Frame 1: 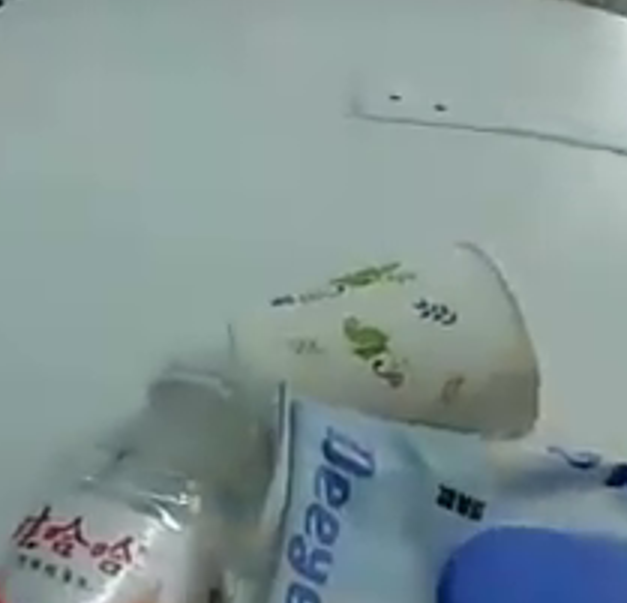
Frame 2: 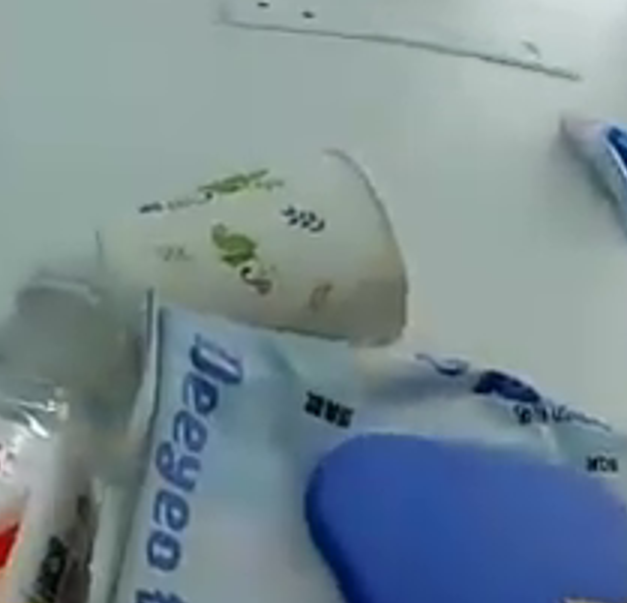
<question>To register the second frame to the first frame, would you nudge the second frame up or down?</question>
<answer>down</answer>
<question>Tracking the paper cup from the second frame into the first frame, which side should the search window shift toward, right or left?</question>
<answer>right</answer>
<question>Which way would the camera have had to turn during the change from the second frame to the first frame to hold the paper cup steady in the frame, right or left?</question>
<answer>right</answer>
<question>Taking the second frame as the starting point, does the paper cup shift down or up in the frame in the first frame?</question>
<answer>down</answer>
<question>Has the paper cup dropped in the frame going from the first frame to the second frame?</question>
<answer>no</answer>
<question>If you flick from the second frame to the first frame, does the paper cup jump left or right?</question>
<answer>right</answer>
